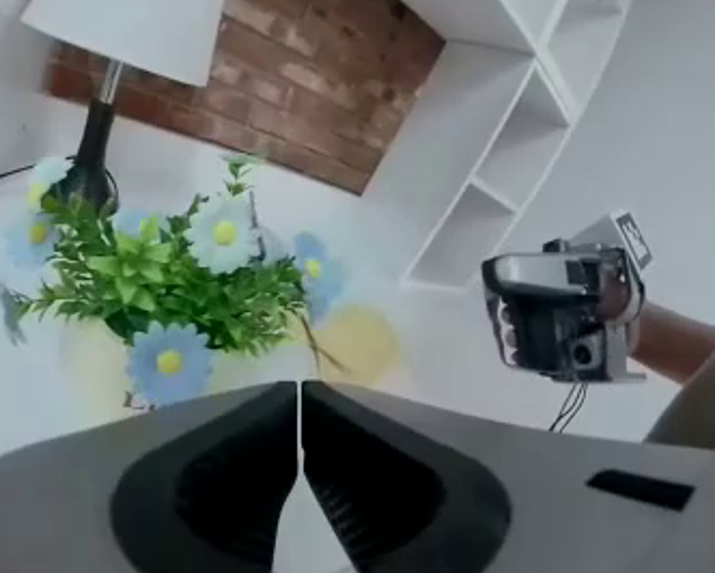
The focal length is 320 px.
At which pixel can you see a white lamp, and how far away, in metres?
(128, 1), 0.158 metres

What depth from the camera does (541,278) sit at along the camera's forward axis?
9.42 inches

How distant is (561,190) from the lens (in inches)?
28.27

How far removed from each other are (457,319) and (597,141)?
53.2cm

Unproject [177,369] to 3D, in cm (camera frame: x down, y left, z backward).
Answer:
(3.7, 7.3, -12.3)

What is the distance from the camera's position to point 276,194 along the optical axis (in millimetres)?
650

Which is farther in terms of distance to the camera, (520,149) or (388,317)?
(520,149)

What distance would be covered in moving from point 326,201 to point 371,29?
0.41 meters

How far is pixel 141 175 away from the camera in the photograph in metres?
0.44

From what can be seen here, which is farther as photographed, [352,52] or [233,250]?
[352,52]

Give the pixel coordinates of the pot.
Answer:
[171,302]

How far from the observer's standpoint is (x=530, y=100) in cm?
64.7

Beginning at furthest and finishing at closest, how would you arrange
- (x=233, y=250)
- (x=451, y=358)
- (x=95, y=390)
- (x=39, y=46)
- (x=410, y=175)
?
1. (x=410, y=175)
2. (x=451, y=358)
3. (x=39, y=46)
4. (x=95, y=390)
5. (x=233, y=250)

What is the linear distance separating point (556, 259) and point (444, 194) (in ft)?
1.33

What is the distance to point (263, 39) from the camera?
0.49 meters

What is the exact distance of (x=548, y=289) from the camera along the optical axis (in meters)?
0.24

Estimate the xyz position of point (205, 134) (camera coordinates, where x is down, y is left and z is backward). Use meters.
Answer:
(-0.299, 0.299, -0.553)

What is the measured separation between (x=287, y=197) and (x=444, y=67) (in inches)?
17.80

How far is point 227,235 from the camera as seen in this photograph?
139 millimetres
